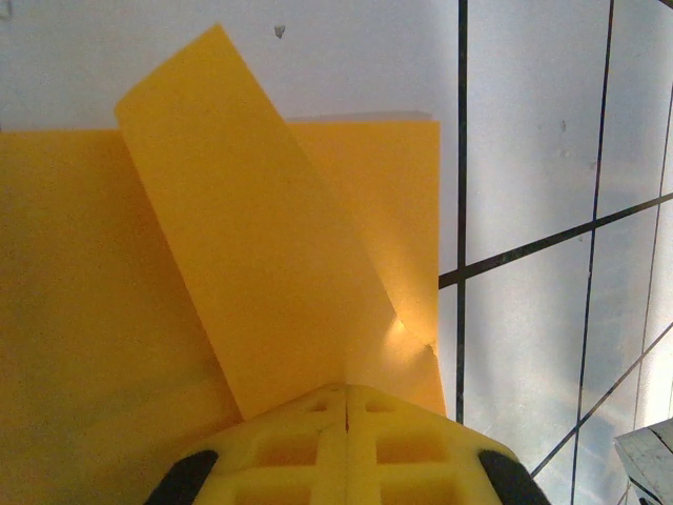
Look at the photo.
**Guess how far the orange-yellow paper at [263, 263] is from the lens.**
0.071m

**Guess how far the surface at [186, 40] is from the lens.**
0.063m

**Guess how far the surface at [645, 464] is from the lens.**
0.104m

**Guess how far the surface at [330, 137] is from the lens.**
0.082m

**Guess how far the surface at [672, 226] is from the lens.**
0.267m

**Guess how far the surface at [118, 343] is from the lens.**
0.063m

